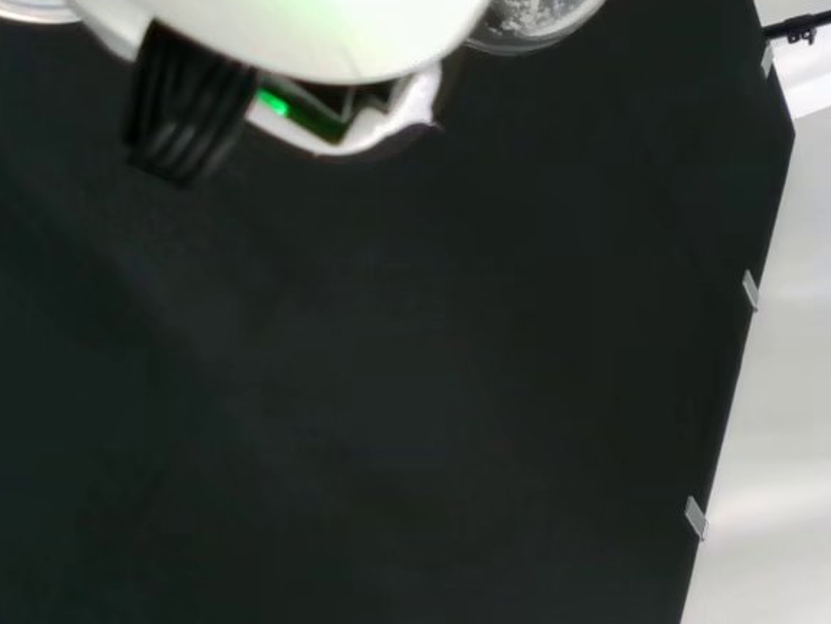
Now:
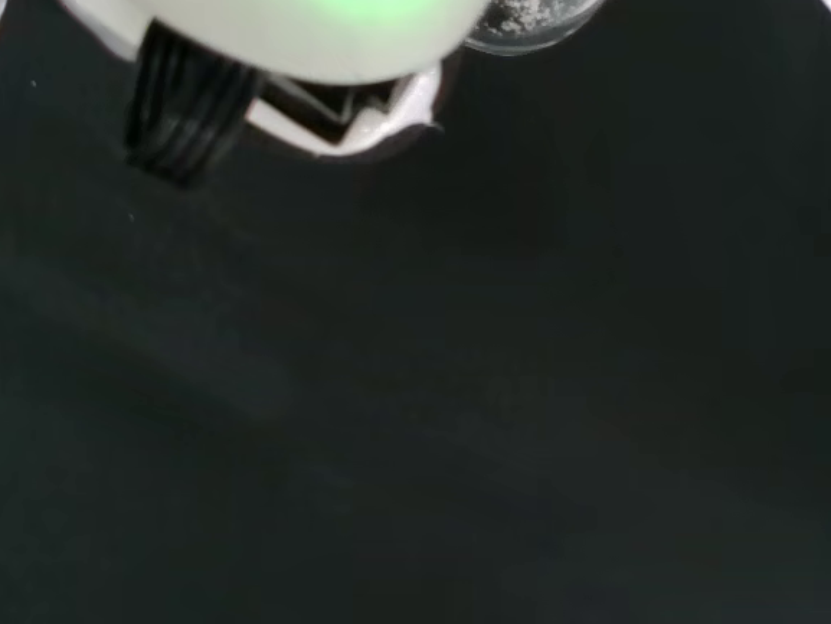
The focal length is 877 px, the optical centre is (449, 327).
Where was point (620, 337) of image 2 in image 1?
[529, 362]
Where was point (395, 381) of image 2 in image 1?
[328, 350]
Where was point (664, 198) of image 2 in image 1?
[603, 244]
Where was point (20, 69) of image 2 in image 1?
out of view
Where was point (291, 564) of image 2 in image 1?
[187, 501]
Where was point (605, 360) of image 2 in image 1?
[511, 380]
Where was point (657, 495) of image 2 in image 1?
[517, 514]
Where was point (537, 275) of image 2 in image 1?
[478, 285]
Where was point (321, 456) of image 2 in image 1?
[243, 404]
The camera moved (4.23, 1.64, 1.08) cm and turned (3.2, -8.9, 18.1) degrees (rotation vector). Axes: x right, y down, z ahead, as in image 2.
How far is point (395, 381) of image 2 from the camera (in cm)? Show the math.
Match in image 1: (328, 350)
Lens distortion: small
Without the rotation = (328, 350) rotated by (-3.2, 8.9, -18.1) degrees = (483, 413)
Shift in x = 483 - 395 = 88 px
Pixels from centre = 483 - 449 = 34 px
Depth = (focal length * move right - pixels from centre * move ahead) / shift = (877 * 4.23 - 34 * 1.08) / 88 = (3709.71 - 36.72) / 88 = 3672.99 / 88 = 41.7 cm
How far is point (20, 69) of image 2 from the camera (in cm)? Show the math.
Match in image 1: out of view, so can't triangulate
Estimated depth ~ 33.8 cm
